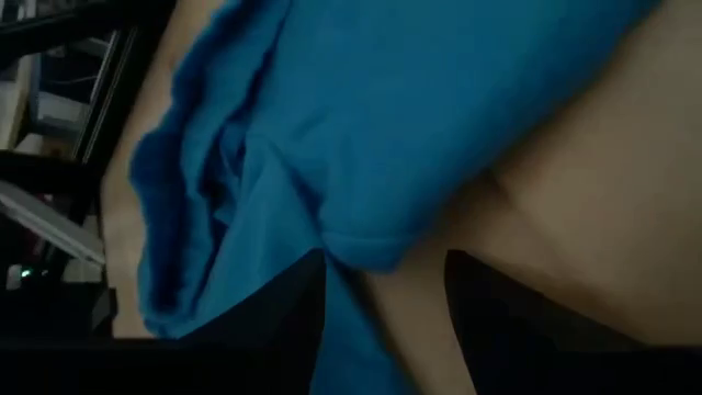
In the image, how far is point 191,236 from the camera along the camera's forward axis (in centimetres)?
20.2

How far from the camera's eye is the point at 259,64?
19.1cm

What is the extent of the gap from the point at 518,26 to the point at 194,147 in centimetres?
17.2

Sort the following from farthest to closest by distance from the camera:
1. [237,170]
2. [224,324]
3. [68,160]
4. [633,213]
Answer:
1. [68,160]
2. [237,170]
3. [633,213]
4. [224,324]

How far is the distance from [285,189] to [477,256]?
7.5 centimetres

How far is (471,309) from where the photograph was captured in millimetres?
87

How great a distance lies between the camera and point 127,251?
32.2 centimetres

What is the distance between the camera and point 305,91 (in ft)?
0.53

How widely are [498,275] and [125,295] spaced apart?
0.33m

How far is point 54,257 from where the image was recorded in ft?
1.56

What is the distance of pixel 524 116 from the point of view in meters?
0.09

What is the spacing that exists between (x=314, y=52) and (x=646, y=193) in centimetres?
13.5

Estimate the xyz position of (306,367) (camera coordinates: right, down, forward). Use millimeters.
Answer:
(-10, 37, 79)

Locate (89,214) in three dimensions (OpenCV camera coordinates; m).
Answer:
(-0.313, 0.018, 0.420)

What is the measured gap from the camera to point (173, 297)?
0.21 meters

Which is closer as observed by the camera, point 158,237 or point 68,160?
point 158,237

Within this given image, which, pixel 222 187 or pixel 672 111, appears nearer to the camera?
pixel 672 111
